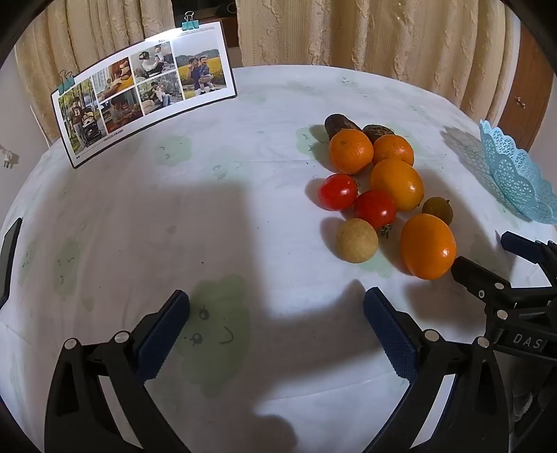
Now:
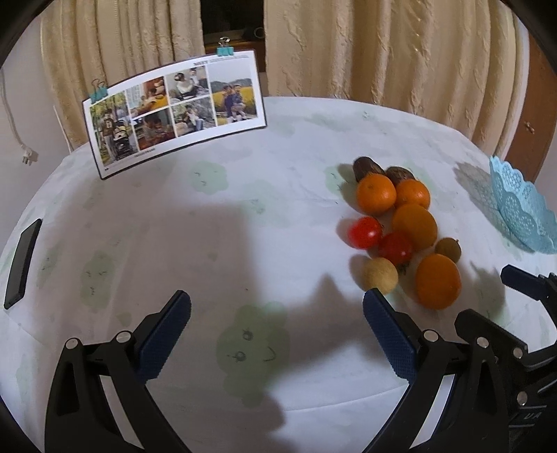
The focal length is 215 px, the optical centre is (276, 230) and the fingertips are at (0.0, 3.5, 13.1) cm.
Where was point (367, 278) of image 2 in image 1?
[340, 243]
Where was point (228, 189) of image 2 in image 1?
[192, 159]
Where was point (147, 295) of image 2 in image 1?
[109, 277]
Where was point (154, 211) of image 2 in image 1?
[119, 191]
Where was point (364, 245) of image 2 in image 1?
[337, 205]
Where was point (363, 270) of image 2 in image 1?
[336, 235]
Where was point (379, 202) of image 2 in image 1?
[354, 158]
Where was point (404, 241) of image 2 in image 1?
[384, 199]
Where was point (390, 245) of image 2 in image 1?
[368, 204]
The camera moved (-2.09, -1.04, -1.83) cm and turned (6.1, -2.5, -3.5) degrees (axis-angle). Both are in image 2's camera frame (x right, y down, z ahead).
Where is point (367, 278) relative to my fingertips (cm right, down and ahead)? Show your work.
Same point in image 1: (340, 243)
Lens distortion: too large to triangulate
Depth by eye ~ 13.4 cm
Right of the camera ~ 6.2 cm
Down from the camera ~ 3.3 cm
Offset = (right, down, depth) - fingertips = (6.2, 3.3, 13.4) - (0.0, 3.5, 13.1) = (6.2, -0.2, 0.3) cm
Between the fingers? no
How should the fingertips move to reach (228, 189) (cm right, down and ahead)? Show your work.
Same point in image 1: (192, 159)
Lens distortion: too large to triangulate
Depth by eye ~ 22.0 cm
Right of the camera = (x - centre x) * depth / focal length = (228 - 276) * 22.0 / 215 = -4.9 cm
Down from the camera = (y - centre y) * depth / focal length = (189 - 230) * 22.0 / 215 = -4.2 cm
Offset = (right, down, depth) - fingertips = (-4.9, -4.2, 22.0) - (0.0, 3.5, 13.1) = (-4.9, -7.7, 8.9) cm
Between the fingers? no
